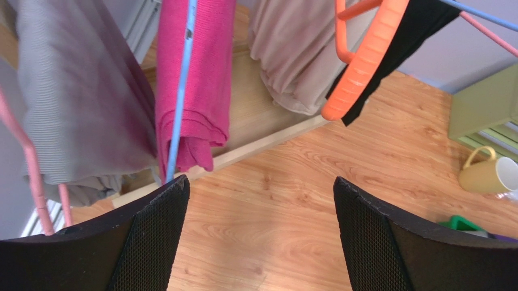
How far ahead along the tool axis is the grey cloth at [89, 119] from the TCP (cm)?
5.4
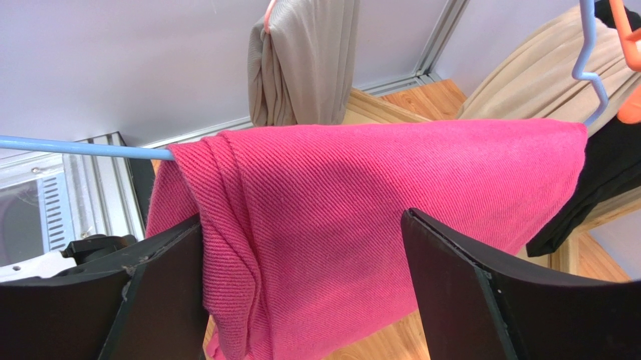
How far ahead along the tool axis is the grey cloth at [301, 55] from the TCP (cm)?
25.3
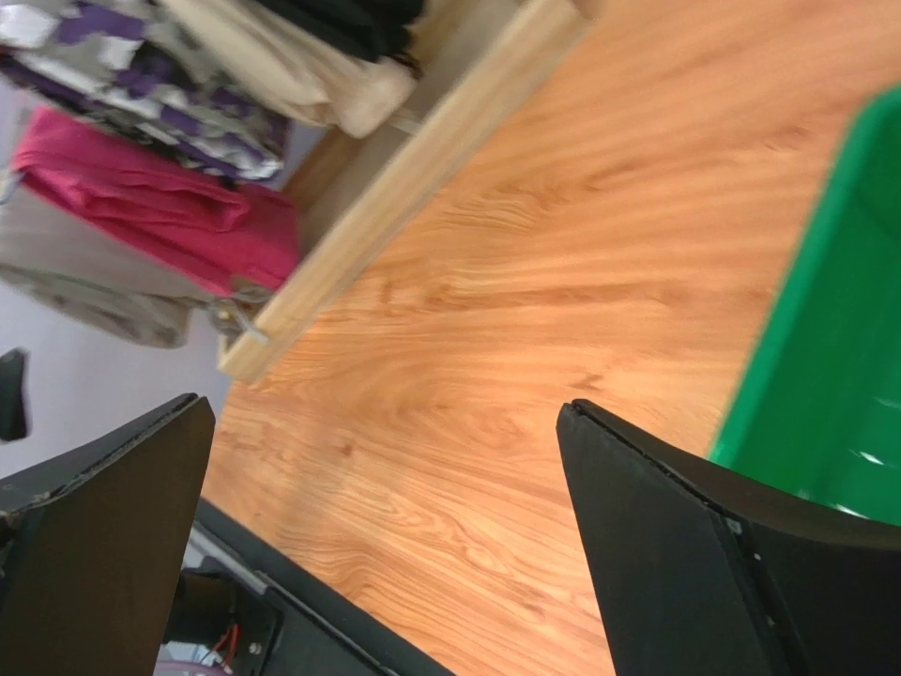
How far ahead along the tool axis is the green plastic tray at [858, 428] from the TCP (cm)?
5.7
